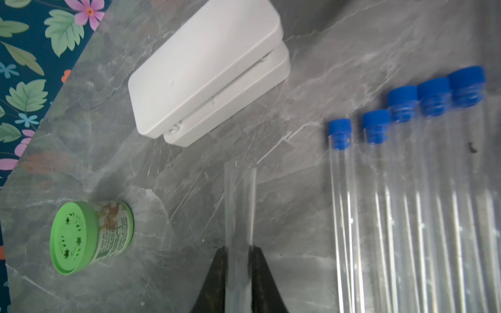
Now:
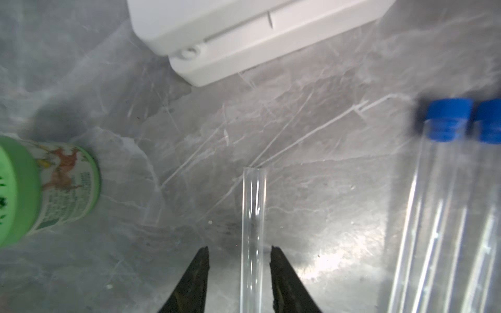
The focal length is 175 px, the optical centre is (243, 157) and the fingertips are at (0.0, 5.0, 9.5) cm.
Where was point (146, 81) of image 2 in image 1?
[157, 150]
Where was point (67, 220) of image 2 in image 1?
[114, 252]
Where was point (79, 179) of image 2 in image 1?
[120, 222]
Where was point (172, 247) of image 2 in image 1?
[180, 264]
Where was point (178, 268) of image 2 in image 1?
[186, 280]
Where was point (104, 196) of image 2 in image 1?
[136, 232]
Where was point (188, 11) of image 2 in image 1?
[163, 113]
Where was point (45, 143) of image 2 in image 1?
[101, 202]
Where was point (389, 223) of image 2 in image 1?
[326, 218]
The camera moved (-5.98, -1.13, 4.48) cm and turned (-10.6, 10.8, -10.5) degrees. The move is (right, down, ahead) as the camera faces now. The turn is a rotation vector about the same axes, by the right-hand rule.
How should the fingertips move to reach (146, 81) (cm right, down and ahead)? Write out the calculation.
In image 1: (157, 150)
Lens distortion: small
Corrected for the turn = (157, 150) rotated by (10.6, -10.8, 10.5) degrees = (114, 92)
Disparity in x = 114 - 146 = -32 px
Pixels from centre = 114 - 243 = -129 px
Depth = (focal length × move right - pixels from centre × move ahead) / disparity = (175 × (-5.98) - (-129) × 4.48) / (-32) = (-1046.5 - (-577.92)) / (-32) = -468.58 / (-32) = 14.6 cm
Right of the camera ≈ -8.0 cm
Down from the camera ≈ -5.9 cm
From the fingertips = (right, down, depth) - fingertips = (-8.0, -5.9, 14.6) - (0.0, 5.0, 9.5) = (-8.0, -10.9, 5.1) cm
Between the fingers? no
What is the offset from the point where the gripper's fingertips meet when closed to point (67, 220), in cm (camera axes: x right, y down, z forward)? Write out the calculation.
In image 1: (114, 252)
Lens distortion: small, but non-square pixels can throw off triangulation
Estimated depth ≈ 13.7 cm
Right of the camera ≈ -13.8 cm
Down from the camera ≈ 4.6 cm
From the fingertips = (right, down, depth) - fingertips = (-13.8, 4.6, 13.7) - (0.0, 5.0, 9.5) = (-13.8, -0.4, 4.2) cm
Between the fingers? no
